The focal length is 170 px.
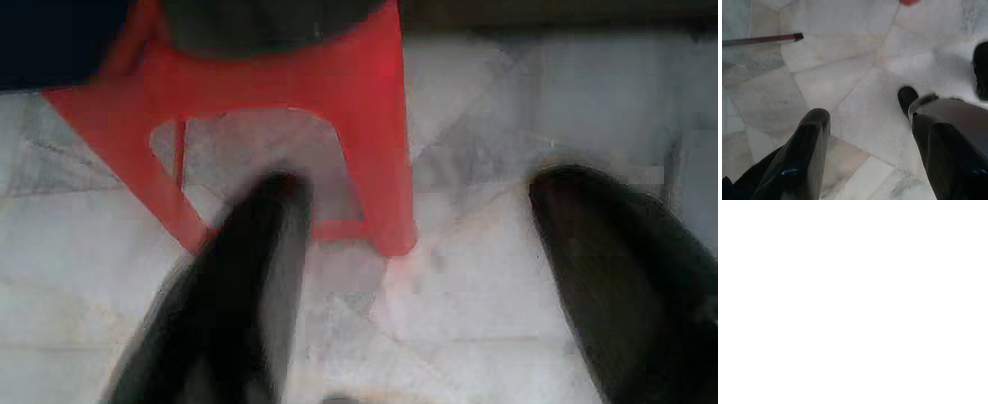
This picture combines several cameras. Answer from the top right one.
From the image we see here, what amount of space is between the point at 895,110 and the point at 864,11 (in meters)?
0.37

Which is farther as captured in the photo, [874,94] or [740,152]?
[740,152]

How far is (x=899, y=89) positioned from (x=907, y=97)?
0.05m

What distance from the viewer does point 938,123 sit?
3.13 inches

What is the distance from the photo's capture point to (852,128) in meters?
0.67

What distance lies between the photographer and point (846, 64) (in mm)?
634

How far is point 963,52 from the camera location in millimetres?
573

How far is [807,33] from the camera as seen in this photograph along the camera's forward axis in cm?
63.5

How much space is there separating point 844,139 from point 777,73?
376 millimetres

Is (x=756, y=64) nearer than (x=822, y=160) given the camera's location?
No

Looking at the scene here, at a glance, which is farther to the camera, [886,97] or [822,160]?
[886,97]

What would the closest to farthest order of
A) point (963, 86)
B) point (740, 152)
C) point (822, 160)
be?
1. point (822, 160)
2. point (963, 86)
3. point (740, 152)

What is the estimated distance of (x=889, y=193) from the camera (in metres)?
0.70

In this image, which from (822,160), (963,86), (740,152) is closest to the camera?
(822,160)

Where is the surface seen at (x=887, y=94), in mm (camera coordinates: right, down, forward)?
(118, -23, 628)

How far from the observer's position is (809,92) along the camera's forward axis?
2.213 ft

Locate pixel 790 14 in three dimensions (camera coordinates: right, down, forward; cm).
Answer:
(-24.6, -32.1, 63.3)

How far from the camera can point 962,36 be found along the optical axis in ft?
1.86

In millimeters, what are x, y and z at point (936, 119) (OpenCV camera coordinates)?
(40, 10, 85)

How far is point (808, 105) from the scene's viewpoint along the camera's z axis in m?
0.68

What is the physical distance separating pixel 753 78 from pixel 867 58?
47.8 cm

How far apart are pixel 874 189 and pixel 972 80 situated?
0.56 metres

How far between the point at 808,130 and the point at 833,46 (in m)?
0.60
